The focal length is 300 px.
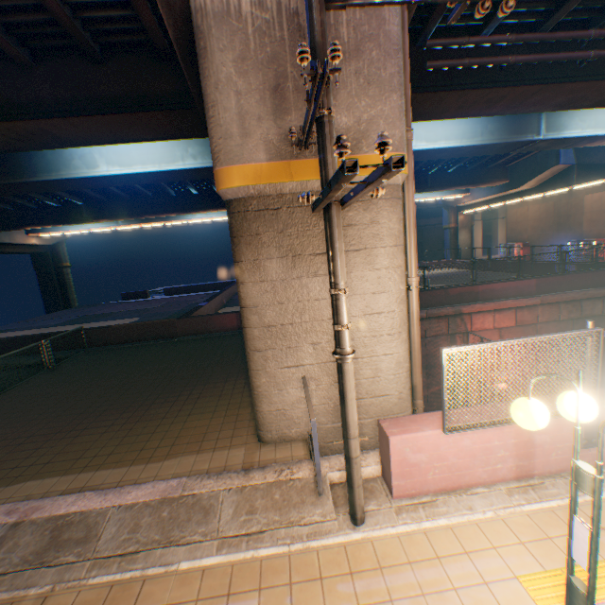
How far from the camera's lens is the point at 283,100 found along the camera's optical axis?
15.5ft

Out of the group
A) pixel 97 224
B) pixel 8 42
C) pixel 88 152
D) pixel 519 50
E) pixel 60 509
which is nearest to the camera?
pixel 60 509

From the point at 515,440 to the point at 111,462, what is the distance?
6.79 meters

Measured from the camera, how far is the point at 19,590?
11.9 feet

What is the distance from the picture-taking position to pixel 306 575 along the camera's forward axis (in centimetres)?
347

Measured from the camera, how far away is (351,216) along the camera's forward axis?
514cm

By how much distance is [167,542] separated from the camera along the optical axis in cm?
398

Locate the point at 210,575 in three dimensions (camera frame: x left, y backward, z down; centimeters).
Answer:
(109, -358, 323)

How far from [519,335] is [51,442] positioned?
19126 mm

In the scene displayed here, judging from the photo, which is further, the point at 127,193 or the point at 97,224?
the point at 97,224

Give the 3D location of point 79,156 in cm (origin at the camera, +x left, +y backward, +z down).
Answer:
(970, -1318, -636)

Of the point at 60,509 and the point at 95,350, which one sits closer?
the point at 60,509

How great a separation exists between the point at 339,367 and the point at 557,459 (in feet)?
12.2

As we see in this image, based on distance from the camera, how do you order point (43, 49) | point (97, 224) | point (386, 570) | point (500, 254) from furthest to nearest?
point (500, 254) > point (97, 224) > point (43, 49) > point (386, 570)

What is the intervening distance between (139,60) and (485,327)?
1743cm

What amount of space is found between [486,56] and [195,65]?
840cm

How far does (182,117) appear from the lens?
8.81 meters

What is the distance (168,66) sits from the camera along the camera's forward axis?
819cm

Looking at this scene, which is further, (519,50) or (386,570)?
(519,50)

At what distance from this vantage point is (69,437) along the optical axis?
6.62 metres

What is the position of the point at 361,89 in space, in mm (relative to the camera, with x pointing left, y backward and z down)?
(-935, -4789, -3375)

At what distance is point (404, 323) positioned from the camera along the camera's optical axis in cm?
560

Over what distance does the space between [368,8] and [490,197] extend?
30182 millimetres
